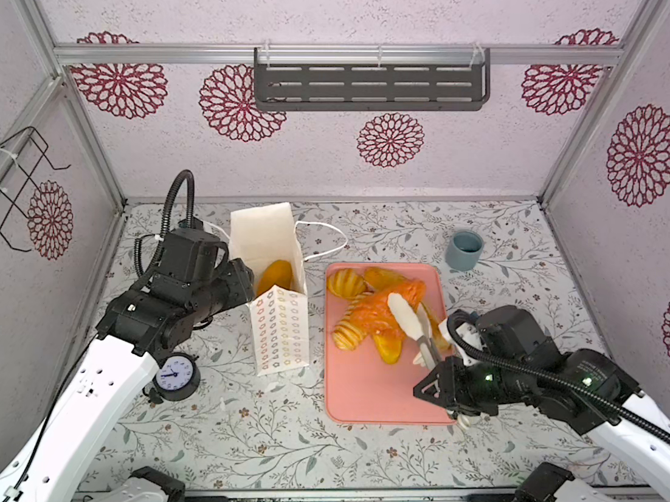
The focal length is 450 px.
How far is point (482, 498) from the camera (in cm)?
77.1
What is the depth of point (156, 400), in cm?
88.4
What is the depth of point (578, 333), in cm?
98.5
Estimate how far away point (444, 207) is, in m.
1.233
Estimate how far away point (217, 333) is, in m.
0.985
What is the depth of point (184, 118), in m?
1.088
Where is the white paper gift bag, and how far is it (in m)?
(279, 318), 0.801 m
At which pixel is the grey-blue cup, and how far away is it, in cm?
(464, 251), 104.9 cm
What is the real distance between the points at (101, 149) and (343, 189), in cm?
63.6
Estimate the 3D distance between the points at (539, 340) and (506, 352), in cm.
4.1
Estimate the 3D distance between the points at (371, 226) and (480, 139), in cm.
35.2
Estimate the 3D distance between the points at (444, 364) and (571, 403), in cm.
17.4
